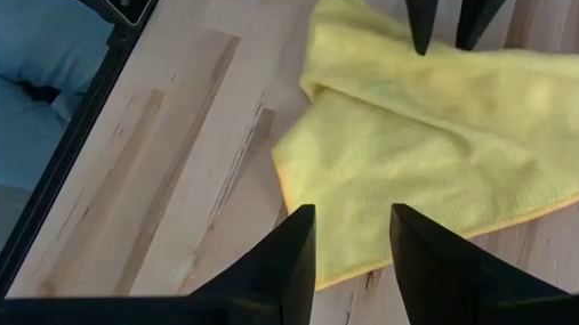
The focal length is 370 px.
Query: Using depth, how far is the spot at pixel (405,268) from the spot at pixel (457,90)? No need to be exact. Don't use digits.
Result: twenty-two centimetres
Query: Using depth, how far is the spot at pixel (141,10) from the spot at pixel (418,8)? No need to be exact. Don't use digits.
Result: twenty-five centimetres
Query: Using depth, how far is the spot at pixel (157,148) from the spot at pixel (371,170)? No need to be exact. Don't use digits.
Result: eighteen centimetres
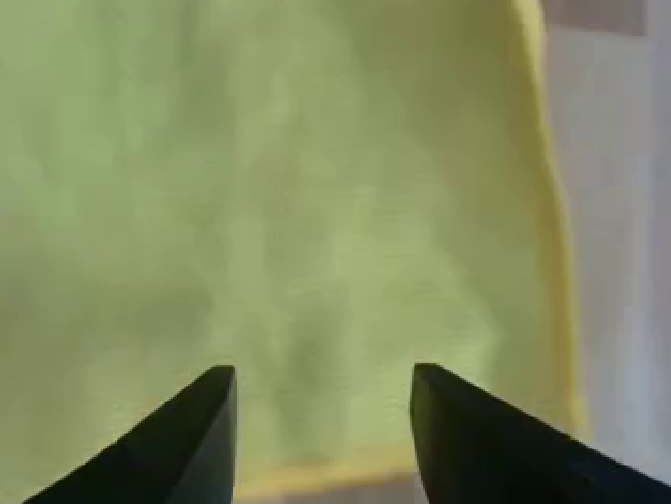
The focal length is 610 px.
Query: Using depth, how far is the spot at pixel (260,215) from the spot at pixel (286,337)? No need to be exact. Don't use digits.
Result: three centimetres
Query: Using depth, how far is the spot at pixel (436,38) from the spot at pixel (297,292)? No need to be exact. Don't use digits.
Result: seven centimetres
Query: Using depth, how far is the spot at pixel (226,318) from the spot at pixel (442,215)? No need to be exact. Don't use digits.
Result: six centimetres
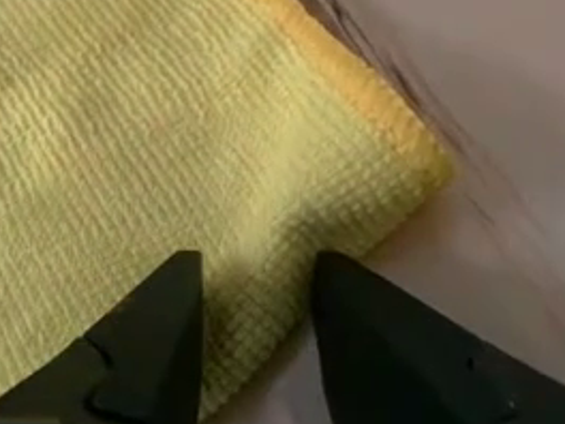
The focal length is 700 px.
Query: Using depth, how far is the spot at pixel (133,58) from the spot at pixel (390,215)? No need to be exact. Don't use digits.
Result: five centimetres
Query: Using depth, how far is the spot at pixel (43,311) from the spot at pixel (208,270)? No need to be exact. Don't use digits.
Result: three centimetres
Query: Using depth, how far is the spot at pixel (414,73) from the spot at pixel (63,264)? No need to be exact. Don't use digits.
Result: seven centimetres
